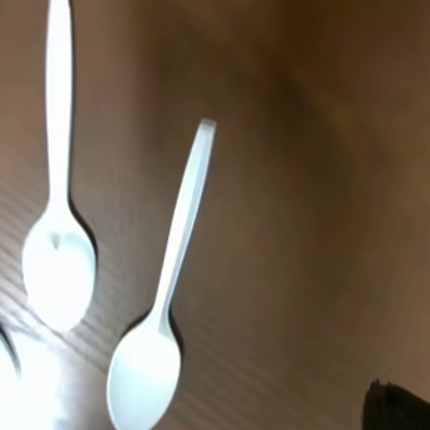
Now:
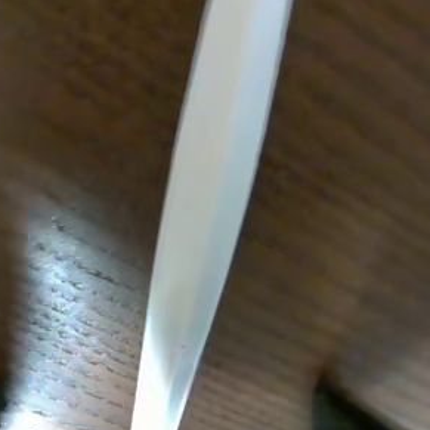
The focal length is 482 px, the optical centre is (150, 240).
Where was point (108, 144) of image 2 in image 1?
[162, 172]
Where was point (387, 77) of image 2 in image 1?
[235, 161]
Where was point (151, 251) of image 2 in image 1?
[171, 208]
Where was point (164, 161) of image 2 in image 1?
[177, 179]
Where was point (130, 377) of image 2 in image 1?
[158, 262]
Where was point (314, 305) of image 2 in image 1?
[222, 234]
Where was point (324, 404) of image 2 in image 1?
on the gripper
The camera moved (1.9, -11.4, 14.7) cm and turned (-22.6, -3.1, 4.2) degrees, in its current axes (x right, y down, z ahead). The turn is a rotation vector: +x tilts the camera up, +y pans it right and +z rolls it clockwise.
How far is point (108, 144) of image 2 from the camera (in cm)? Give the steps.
Match in image 1: (162, 172)
Lens distortion: small
With the camera's turn undone = (162, 172) rotated by (22.6, 3.1, -4.2) degrees = (179, -48)
Parallax in y = -48 - 144 = -192 px
Pixels from centre = -48 - 240 = -288 px
Depth = (focal length * move down - pixels from centre * move ahead) / parallax = (482 * (-11.4) - (-288) * 14.7) / (-192) = (-5494.8 - (-4233.6)) / (-192) = -1261.2 / (-192) = 6.6 cm
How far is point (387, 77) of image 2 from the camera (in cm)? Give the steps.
Match in image 1: (235, 161)
Lens distortion: small
With the camera's turn undone = (235, 161) rotated by (22.6, 3.1, -4.2) degrees = (264, -71)
Parallax in y = -71 - 77 = -148 px
Pixels from centre = -71 - 240 = -311 px
Depth = (focal length * move down - pixels from centre * move ahead) / parallax = (482 * (-11.4) - (-311) * 14.7) / (-148) = (-5494.8 - (-4571.7)) / (-148) = -923.1 / (-148) = 6.2 cm
